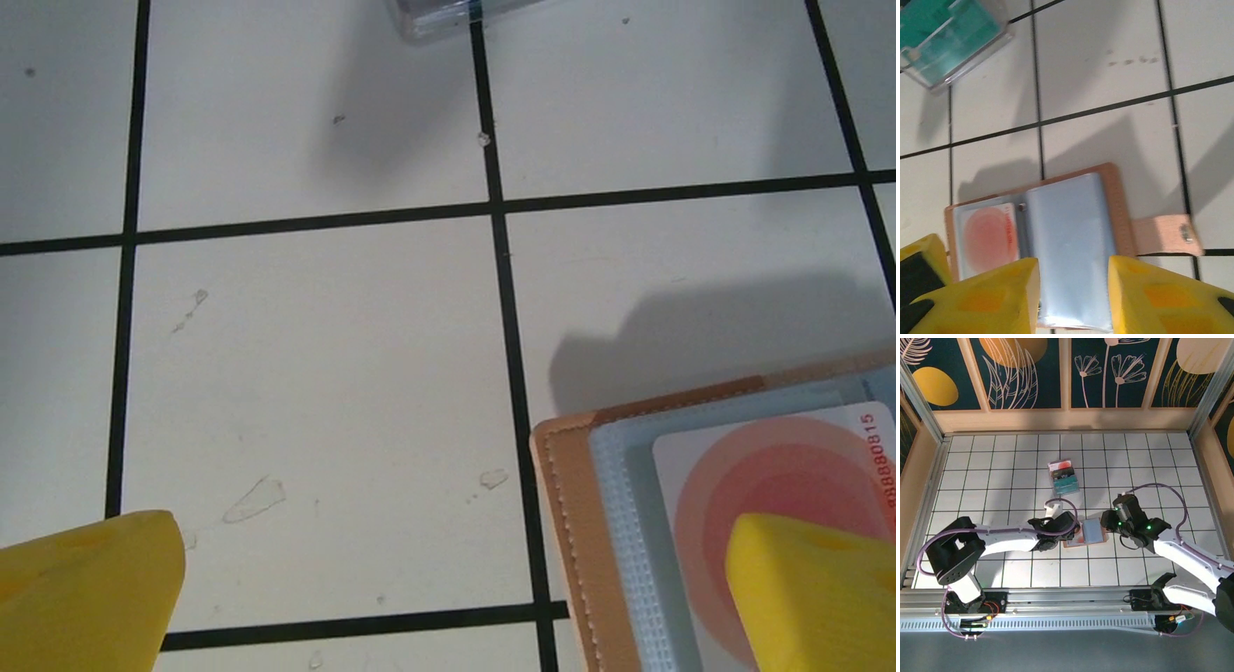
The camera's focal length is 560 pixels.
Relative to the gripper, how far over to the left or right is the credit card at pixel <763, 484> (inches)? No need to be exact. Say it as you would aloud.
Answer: right three inches
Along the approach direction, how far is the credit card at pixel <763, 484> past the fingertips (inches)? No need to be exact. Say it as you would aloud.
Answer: one inch
